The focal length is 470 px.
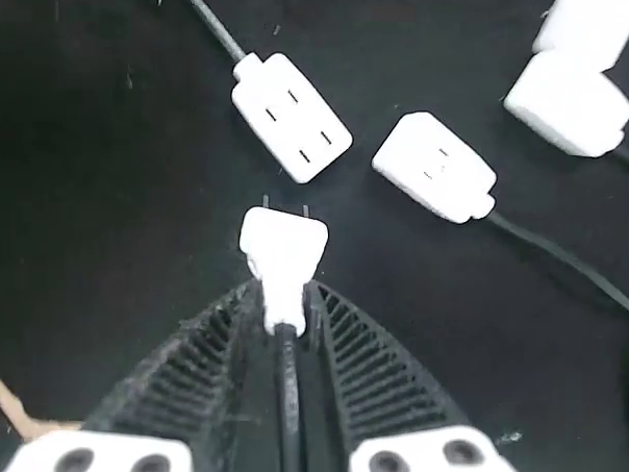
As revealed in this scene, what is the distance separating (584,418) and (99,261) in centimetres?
26.9

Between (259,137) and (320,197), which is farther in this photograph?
(320,197)

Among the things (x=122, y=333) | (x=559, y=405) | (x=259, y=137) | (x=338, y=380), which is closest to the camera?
(x=338, y=380)

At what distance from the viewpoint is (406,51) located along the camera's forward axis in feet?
0.704

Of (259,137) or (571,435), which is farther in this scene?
(571,435)

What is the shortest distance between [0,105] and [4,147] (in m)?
0.017

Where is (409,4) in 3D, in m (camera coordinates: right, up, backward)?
(0.042, 0.103, -0.211)

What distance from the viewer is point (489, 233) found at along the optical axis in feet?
0.776

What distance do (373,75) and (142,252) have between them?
13.2 centimetres

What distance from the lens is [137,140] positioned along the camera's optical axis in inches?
8.07

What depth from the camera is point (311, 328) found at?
0.117m

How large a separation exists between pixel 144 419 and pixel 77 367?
161mm

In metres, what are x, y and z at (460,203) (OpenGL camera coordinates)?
(0.065, 0.014, -0.212)

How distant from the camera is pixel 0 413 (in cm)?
21.7

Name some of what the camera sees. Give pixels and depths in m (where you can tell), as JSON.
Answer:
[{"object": "white two-prong plug", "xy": [282, 242]}, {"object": "white outlet socket", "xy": [292, 116], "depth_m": 0.193}]

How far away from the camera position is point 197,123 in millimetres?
207

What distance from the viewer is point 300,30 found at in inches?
8.12

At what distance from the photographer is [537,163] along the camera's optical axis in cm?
23.3
